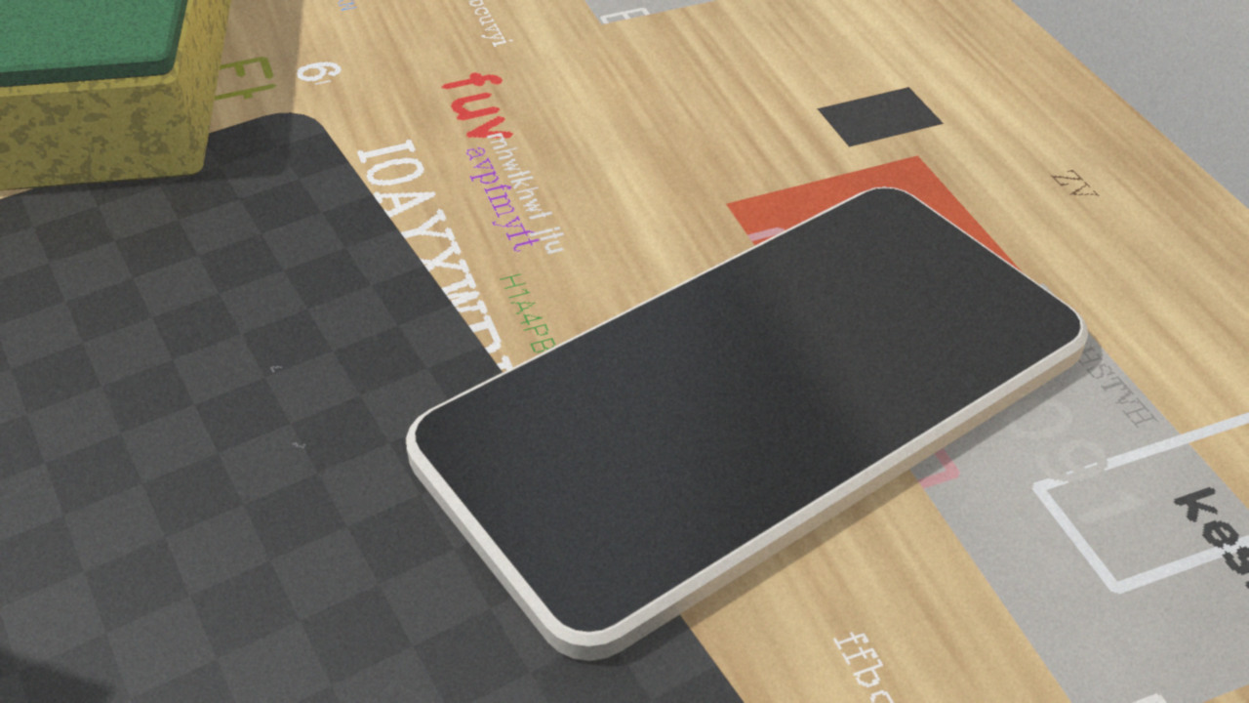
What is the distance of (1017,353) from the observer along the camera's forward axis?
0.296 metres

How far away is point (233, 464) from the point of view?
28.6 centimetres

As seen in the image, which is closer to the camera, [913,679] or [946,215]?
[913,679]

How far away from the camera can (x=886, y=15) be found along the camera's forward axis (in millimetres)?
414

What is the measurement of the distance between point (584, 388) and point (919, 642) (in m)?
0.089

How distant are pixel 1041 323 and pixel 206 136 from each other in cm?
22.8

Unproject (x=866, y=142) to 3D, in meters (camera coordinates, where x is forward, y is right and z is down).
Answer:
(0.367, 0.068, -0.058)

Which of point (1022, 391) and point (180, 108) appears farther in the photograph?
point (180, 108)

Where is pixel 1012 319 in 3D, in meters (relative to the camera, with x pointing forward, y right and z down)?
(0.304, 0.090, -0.007)

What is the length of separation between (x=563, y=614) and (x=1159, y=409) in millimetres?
145

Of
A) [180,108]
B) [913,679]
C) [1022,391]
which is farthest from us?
[180,108]

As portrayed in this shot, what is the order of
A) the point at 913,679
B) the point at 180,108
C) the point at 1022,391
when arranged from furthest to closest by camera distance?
the point at 180,108 → the point at 1022,391 → the point at 913,679

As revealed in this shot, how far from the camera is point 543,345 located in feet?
1.021

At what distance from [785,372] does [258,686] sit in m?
0.128

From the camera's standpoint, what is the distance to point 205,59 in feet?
1.226

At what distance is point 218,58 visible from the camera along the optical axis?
39.1 cm

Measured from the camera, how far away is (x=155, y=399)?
0.983ft

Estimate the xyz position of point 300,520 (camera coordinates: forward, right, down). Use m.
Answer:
(0.275, -0.068, 0.035)

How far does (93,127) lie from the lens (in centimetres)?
34.2

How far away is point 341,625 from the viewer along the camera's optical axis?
25.7cm

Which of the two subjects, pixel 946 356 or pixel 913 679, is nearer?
pixel 913 679

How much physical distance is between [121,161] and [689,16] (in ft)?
0.579

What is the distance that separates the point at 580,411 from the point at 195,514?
0.084m
